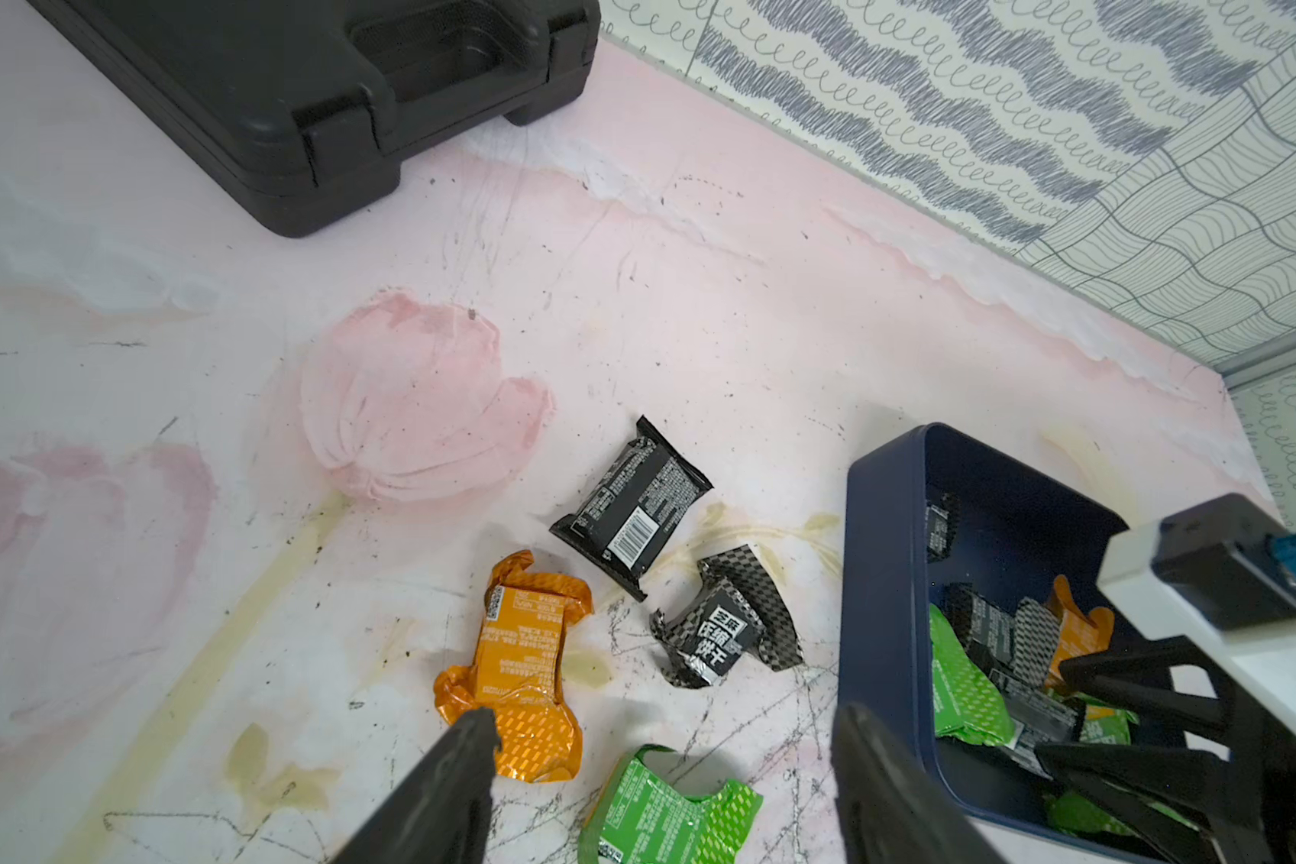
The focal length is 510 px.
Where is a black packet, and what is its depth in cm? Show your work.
Position in the image: (622, 526)
Edge pixels: (596, 564), (683, 458)
Span in the image = sqrt((683 - 596)^2 + (564 - 458)^2) = 137 px
Real span: about 7.1 cm
Distance from the camera = focal length * real span / span in the image = 510 * 7.1 / 137 = 26.4 cm
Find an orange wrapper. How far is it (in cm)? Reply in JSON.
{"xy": [509, 682], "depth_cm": 20.4}
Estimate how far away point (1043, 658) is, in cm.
31.5
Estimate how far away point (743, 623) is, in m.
0.250
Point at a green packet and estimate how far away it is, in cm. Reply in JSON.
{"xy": [672, 838], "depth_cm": 20.5}
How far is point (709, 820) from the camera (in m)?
0.220
